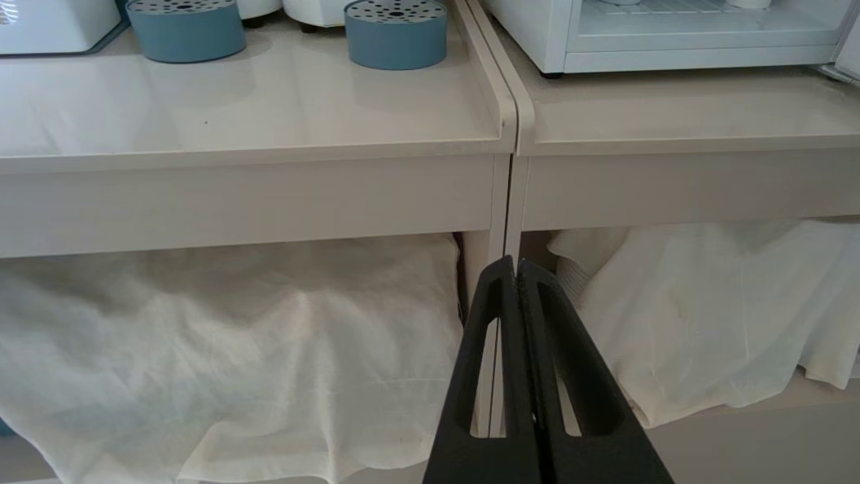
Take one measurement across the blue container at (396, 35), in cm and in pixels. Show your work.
Physical size ≈ 11.2 cm
Edges: (346, 35), (445, 35)
Apparent size = 445 − 346 = 99 px
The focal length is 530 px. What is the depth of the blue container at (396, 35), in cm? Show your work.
Distance from the camera = focal length × physical size ÷ apparent size = 530 × 11.2 ÷ 99 = 60.0 cm
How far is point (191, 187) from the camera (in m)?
0.469
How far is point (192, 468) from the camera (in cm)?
75.6
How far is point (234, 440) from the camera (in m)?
0.773
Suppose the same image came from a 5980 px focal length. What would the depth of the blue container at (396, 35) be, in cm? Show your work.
Distance from the camera = focal length × physical size ÷ apparent size = 5980 × 11.2 ÷ 99 = 676.5 cm
